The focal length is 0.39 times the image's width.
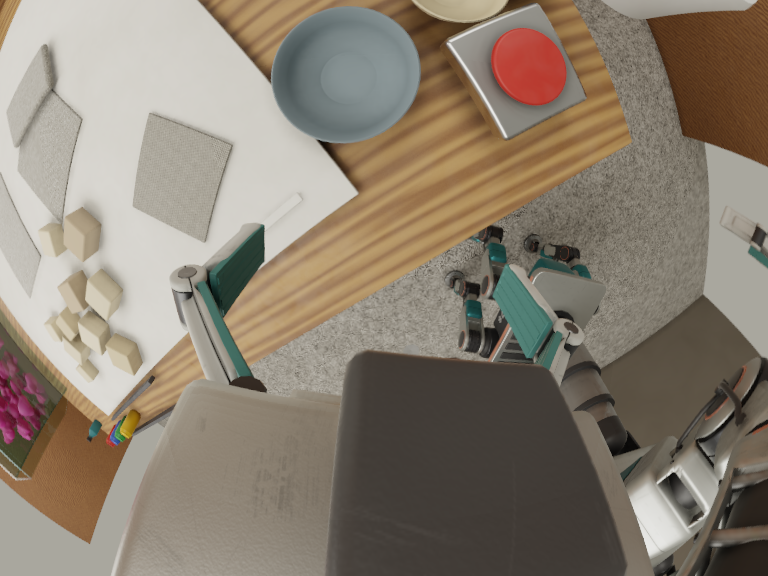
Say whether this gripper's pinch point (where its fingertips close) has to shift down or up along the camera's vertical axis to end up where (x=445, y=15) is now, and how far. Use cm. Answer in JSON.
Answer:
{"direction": "up", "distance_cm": 33.9}

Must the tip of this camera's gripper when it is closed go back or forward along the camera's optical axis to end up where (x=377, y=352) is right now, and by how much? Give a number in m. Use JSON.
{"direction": "back", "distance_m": 0.135}

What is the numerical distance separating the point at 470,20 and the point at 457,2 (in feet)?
0.218

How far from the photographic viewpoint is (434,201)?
433 mm

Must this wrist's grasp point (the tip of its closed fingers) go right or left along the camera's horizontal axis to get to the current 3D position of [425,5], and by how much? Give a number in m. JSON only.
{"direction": "right", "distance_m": 0.053}

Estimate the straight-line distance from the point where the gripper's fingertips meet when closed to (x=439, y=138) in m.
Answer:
0.296

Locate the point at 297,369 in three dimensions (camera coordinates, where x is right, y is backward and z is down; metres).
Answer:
(-0.533, -1.734, 0.502)

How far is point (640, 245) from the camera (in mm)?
1259

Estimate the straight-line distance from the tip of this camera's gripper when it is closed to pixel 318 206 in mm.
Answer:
288

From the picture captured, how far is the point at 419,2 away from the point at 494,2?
9.9 centimetres

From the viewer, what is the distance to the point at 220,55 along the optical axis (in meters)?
0.286

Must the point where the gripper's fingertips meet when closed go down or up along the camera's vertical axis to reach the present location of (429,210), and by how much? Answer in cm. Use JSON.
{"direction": "up", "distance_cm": 10.2}

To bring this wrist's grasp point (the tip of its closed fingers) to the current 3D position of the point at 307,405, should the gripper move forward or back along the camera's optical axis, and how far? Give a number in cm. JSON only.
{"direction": "back", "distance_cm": 12.1}

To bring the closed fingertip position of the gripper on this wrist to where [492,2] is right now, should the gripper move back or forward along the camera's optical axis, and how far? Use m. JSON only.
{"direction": "forward", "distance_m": 0.070}

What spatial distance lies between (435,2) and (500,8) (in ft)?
0.292

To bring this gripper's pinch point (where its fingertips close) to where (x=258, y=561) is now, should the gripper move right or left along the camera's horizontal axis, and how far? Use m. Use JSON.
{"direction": "left", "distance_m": 0.018}

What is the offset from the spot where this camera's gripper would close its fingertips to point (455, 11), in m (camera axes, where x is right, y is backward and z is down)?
(0.094, -0.093, -0.351)

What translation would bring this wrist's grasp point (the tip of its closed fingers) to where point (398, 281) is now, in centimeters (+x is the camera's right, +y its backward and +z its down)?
(6.7, -122.0, -1.4)

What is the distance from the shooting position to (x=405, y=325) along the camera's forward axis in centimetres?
153.8

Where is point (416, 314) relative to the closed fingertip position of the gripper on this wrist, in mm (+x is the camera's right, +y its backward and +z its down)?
(164, -1327, 151)
